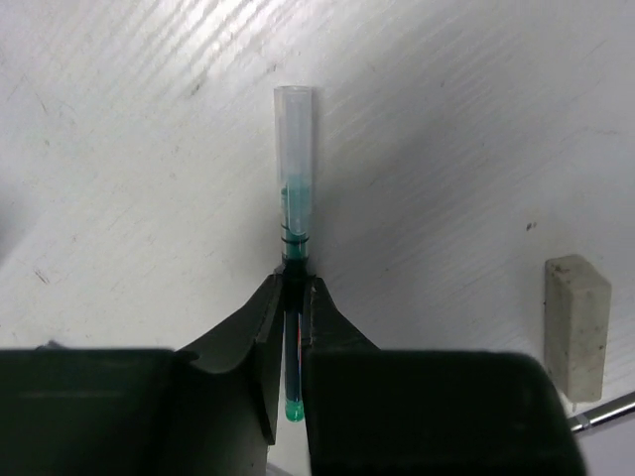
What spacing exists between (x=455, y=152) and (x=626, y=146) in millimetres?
52

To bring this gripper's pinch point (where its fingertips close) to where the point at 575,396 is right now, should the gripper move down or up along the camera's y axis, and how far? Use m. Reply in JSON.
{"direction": "down", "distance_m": 0.041}

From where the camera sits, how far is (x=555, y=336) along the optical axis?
0.144 m

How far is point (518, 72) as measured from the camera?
11.2 cm

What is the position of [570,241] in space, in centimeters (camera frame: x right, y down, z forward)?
(9.2, 0.0, 13.6)

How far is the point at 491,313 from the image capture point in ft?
0.498

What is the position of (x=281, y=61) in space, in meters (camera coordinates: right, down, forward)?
(-0.008, -0.053, 0.114)

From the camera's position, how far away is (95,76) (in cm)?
11.9

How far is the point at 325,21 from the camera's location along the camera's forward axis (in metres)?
0.109

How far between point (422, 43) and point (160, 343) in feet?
0.496

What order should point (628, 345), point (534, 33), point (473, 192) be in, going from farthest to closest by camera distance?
point (628, 345)
point (473, 192)
point (534, 33)

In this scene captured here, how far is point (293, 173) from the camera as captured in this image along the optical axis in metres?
0.126

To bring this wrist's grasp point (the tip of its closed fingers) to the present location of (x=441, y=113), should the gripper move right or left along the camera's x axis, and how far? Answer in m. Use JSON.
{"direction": "right", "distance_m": 0.045}

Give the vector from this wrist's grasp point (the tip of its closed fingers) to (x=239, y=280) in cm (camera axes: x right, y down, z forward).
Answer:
(-2.2, -0.2, 0.1)

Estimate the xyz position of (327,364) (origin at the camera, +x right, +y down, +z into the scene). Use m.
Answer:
(0.002, 0.010, 0.033)

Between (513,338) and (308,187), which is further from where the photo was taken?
(513,338)

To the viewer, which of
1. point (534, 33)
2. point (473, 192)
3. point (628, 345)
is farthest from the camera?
point (628, 345)

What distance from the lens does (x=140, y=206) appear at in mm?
138

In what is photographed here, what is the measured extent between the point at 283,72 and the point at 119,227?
0.081m

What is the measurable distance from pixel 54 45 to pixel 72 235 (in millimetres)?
65

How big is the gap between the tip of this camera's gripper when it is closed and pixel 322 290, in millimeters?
26

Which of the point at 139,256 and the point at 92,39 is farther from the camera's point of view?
the point at 139,256

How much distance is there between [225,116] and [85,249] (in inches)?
3.03

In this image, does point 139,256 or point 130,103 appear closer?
point 130,103

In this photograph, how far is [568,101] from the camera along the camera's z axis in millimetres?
115

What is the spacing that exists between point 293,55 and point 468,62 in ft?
0.167

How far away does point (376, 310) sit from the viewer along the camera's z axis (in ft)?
0.504
